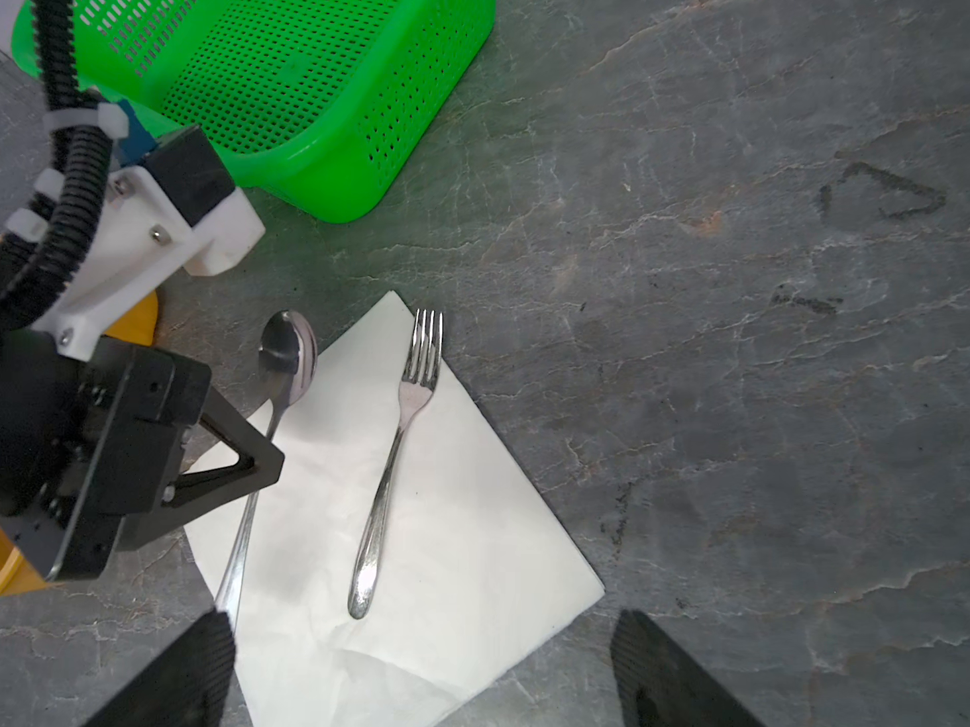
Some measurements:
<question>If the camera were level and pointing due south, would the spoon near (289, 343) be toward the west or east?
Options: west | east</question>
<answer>east</answer>
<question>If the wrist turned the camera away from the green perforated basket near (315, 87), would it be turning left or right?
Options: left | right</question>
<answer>right</answer>
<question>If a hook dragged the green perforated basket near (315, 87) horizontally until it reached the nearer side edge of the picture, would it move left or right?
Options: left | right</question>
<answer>left</answer>
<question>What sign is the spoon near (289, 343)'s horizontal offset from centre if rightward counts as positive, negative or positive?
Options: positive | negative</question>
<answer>negative</answer>
